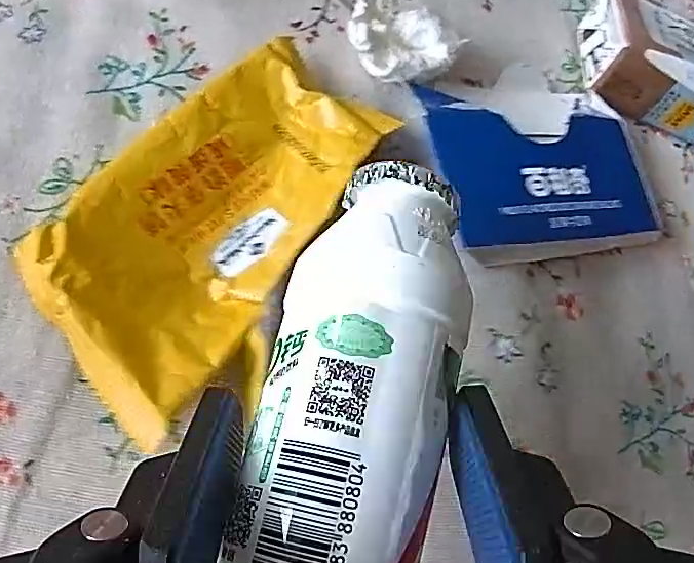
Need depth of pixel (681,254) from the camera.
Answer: 23.1 cm
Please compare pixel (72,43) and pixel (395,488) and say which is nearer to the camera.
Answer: Pixel (395,488)
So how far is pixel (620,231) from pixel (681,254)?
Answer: 5.0 cm
